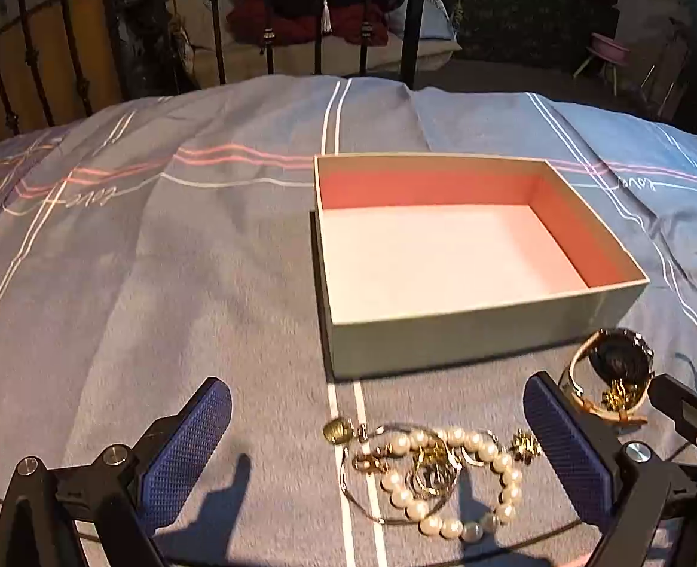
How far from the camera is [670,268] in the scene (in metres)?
0.252

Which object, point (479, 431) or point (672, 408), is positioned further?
point (479, 431)

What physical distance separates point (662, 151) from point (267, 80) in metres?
0.632

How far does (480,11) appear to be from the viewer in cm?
181.9

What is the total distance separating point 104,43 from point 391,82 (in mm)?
653

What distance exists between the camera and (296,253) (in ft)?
0.824

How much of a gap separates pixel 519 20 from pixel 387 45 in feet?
5.177

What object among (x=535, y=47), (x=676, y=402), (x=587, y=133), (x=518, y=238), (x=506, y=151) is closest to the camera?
(x=676, y=402)

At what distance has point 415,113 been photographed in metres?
0.395

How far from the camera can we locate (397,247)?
0.263 m

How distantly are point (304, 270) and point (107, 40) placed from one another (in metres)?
0.783

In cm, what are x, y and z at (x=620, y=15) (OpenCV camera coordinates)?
(230.2, -232.7, 185.7)

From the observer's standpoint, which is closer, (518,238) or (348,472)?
(348,472)

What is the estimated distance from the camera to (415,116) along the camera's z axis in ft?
1.281

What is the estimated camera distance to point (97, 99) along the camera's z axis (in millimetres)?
627

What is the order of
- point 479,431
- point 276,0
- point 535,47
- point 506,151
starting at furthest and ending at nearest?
point 535,47 > point 276,0 > point 506,151 > point 479,431

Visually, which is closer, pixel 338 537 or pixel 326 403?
pixel 338 537

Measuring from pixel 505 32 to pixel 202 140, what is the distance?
2.586 meters

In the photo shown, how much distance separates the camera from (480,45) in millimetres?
2012

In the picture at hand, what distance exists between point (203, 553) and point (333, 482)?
0.072 meters

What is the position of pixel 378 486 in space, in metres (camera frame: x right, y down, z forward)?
(0.012, 0.095, 0.152)

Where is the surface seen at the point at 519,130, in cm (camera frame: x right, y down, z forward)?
(21.4, -19.5, 40.0)

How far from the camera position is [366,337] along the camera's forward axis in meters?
0.164
